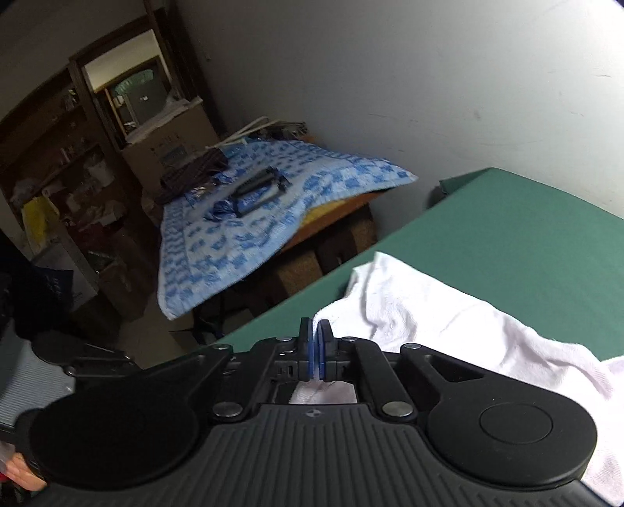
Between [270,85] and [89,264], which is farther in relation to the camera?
[89,264]

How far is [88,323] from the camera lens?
4.736 feet

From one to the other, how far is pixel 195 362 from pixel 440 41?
1.620ft

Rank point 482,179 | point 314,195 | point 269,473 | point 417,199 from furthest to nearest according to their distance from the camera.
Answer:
point 417,199
point 314,195
point 482,179
point 269,473

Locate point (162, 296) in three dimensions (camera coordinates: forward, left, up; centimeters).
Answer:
(40.0, 23.2, -6.0)

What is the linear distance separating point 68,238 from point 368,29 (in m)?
2.119

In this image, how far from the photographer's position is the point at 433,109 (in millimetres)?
427

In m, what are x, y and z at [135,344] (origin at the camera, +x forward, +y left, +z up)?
(1.421, 1.055, -0.518)

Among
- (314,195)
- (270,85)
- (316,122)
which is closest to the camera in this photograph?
(314,195)

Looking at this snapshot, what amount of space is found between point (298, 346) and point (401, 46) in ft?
1.692

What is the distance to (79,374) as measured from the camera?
14.4cm

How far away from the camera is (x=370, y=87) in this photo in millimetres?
526

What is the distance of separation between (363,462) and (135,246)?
223.6 centimetres

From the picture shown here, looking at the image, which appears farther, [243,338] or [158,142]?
[158,142]

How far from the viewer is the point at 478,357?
0.163 m

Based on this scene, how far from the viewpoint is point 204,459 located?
0.130 feet

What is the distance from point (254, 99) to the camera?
1083 mm

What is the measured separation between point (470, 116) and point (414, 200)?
26.0 cm

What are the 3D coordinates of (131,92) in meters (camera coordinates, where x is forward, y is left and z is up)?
(2.009, 1.719, 1.544)

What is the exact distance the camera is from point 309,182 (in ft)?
1.741

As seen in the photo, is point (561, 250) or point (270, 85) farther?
point (270, 85)

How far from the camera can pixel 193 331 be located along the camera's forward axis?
956 millimetres

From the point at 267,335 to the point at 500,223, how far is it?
28.0 centimetres
